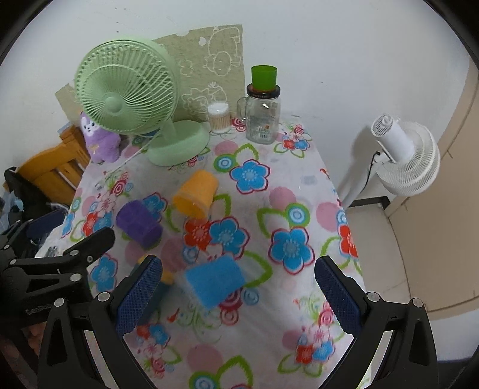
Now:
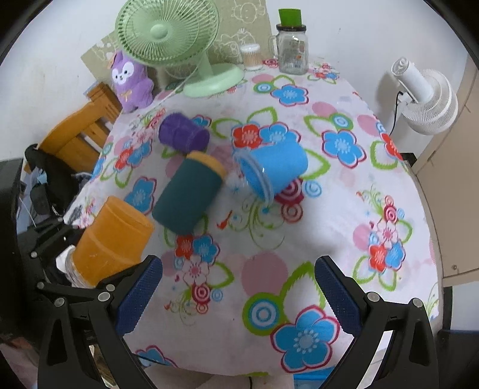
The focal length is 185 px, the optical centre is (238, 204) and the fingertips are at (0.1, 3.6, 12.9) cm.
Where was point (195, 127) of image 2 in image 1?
[150, 220]
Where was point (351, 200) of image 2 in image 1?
[286, 307]
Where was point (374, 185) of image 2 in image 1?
[315, 291]
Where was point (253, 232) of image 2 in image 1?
[196, 329]
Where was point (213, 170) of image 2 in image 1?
[160, 281]
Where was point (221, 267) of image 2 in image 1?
[171, 350]
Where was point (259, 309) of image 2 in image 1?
[201, 381]
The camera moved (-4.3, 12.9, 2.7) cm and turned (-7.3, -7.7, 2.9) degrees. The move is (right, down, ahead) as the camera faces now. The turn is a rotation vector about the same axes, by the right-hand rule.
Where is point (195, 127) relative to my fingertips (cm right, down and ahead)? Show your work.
In image 1: (150, 220)
Lens distortion: too large to triangulate
Depth ≈ 27.7 cm
Right of the camera ≈ -7.1 cm
Down from the camera ≈ -12.7 cm
Offset = (right, down, depth) − fingertips = (-7.1, -12.7, 27.7) − (0.1, 3.6, 12.9) = (-7.2, -16.3, 14.8) cm
Between the fingers? no
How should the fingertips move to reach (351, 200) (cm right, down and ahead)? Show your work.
In image 1: (286, 307)
Lens distortion: too large to triangulate
Depth ≈ 22.5 cm
Right of the camera ≈ 15.9 cm
Down from the camera ≈ -0.7 cm
Offset = (right, down, depth) − fingertips = (15.9, -0.7, 22.5) − (0.1, 3.6, 12.9) = (15.8, -4.3, 9.6) cm
Between the fingers? no
